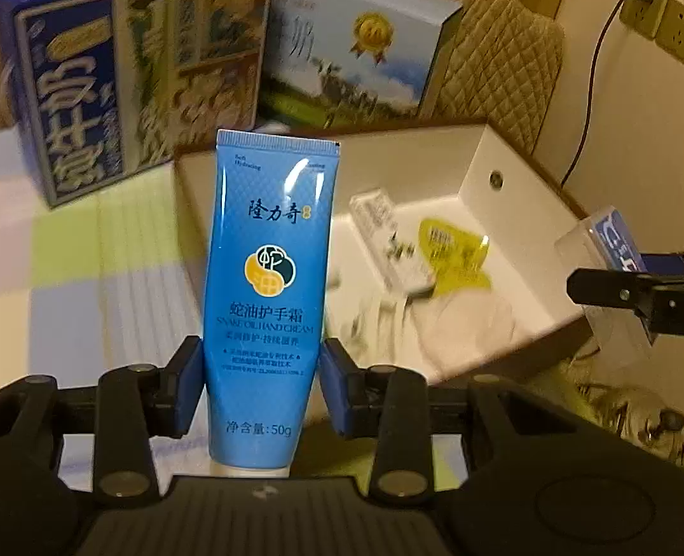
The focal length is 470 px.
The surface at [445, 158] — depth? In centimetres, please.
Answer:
50.4
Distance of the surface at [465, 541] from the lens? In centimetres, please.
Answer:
5.3
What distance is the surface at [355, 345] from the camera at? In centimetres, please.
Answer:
38.6
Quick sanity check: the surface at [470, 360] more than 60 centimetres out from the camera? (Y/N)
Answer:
N
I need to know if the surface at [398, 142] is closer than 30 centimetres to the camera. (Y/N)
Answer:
N
